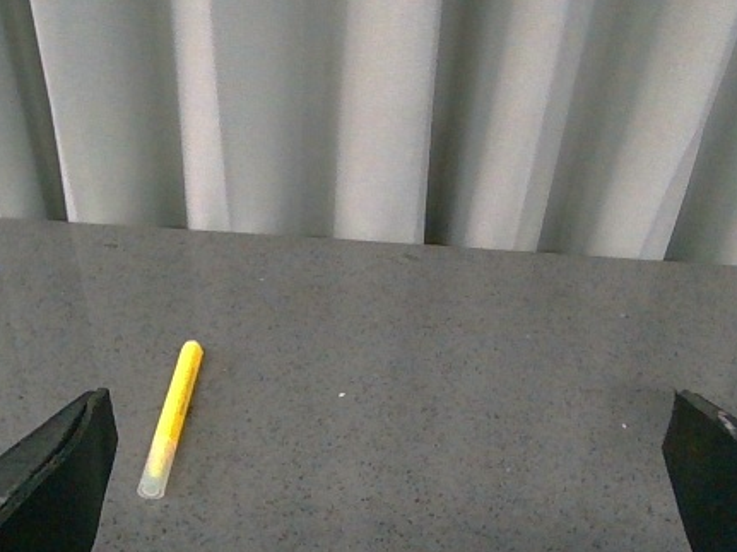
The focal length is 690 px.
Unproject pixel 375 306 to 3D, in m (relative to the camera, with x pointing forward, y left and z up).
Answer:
(0.576, -0.005, -0.026)

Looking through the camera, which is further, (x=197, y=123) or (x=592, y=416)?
(x=197, y=123)

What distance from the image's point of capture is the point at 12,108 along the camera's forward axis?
614mm

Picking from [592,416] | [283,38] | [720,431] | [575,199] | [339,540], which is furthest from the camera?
[575,199]

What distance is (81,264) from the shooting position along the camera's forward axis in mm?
598

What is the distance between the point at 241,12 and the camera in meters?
0.551

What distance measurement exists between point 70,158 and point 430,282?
1.145ft

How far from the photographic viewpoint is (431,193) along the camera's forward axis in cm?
69.2

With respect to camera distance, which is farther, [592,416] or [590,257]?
[590,257]

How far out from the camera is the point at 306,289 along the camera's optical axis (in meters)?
0.592

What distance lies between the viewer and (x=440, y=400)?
1.585 feet

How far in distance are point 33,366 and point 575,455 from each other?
1.243 feet

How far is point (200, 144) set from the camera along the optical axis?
2.021 feet

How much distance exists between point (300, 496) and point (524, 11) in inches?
16.32

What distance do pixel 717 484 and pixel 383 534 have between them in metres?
0.316

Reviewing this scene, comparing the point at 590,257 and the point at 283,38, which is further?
the point at 590,257

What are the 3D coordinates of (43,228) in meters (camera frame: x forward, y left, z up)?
(0.646, 0.318, 0.047)

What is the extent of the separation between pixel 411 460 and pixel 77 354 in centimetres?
25.5

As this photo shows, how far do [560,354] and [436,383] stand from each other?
0.110m

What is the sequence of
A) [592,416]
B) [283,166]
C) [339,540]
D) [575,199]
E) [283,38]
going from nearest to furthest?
1. [339,540]
2. [592,416]
3. [283,38]
4. [283,166]
5. [575,199]

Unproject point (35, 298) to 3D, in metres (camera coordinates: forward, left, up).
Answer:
(0.548, 0.277, -0.019)

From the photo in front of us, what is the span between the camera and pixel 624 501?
42.1 centimetres

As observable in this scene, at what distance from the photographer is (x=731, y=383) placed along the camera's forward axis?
53.0cm
